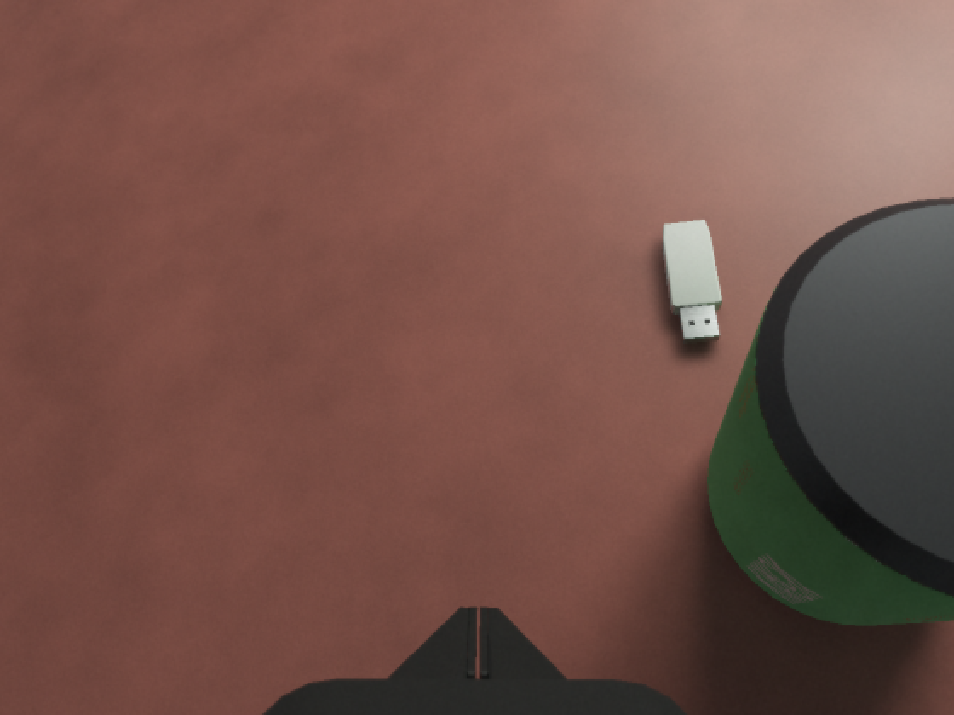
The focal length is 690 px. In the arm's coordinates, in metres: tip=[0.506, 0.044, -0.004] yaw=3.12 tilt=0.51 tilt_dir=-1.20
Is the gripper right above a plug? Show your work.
Plug: at (692, 280)
Spot straight below the gripper: (524, 630)
Error right in the image: about 0.062 m
Error up in the image: about 0.112 m
Image right, in the arm's axes = (cos(yaw), sin(yaw)) = (cos(3.12), sin(3.12)) = (-1.000, 0.022)
Image up, in the arm's axes = (-sin(yaw), cos(yaw)) = (-0.022, -1.000)
Move = error right * image right + error up * image up = 0.062 * (-1.000, 0.022) + 0.112 * (-0.022, -1.000) = (-0.064, -0.111) m
New position = tip + move = (0.506, 0.044) + (-0.064, -0.111) = (0.442, -0.067) m
Length of the move = sqrt((-0.064)^2 + (-0.111)^2) = 0.128 m
Lined up (within 0.02 m)? 0.128 >= 0.02, so no
